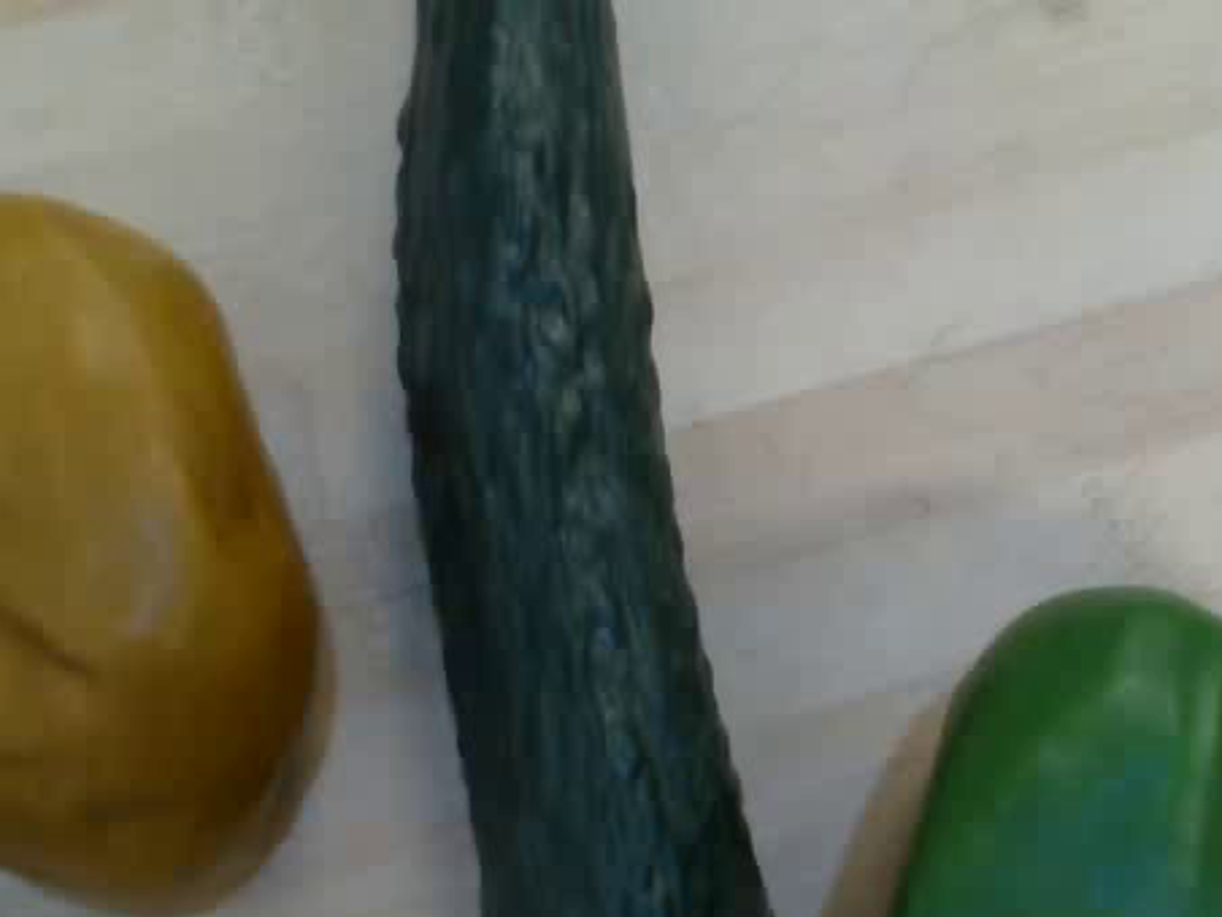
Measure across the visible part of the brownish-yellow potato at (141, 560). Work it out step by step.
True size: about 8.7 cm
Edges: (141, 233), (141, 910)
Size in the image = 910 - 233 = 677 px
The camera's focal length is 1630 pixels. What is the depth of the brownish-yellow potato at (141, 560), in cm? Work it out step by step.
Depth = focal length * true size / size in the image = 1630 * 8.7 / 677 = 20.9 cm
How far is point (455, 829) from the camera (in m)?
0.239
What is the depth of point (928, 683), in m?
0.244
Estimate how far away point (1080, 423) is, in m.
0.253
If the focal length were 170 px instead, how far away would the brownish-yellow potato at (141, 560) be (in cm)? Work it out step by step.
Depth = focal length * true size / size in the image = 170 * 8.7 / 677 = 2.2 cm
